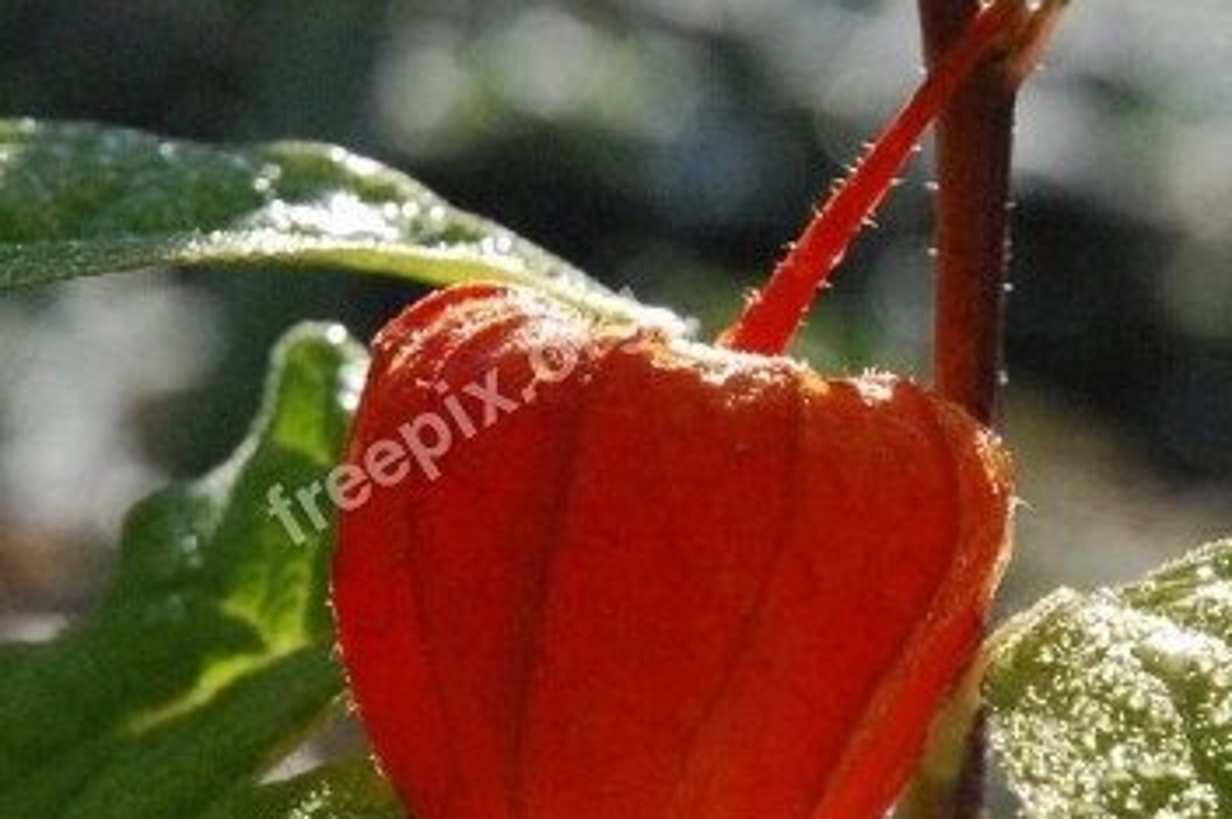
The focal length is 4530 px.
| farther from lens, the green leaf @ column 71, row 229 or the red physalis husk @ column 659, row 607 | The green leaf. |
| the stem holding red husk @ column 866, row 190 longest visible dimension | 2.9 cm. |
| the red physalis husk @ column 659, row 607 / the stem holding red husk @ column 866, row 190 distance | 4.6 cm. |
